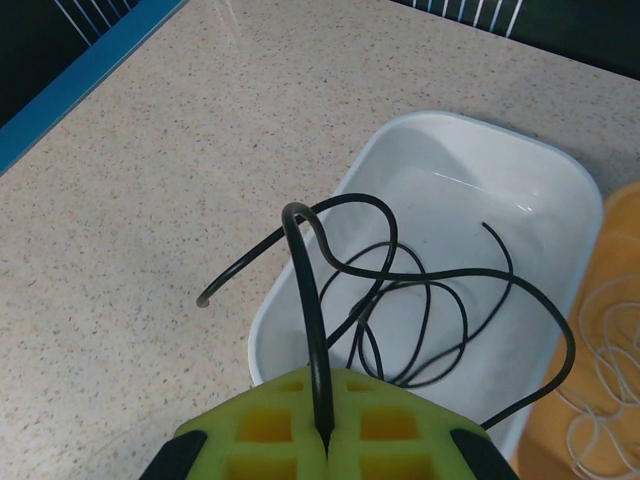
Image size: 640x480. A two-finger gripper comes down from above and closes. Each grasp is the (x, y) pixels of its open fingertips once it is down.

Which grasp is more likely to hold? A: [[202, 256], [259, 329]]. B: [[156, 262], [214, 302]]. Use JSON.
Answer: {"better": "A", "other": "finger_hits_object"}

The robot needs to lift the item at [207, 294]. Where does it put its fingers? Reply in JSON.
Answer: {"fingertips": [[232, 262], [244, 308]]}

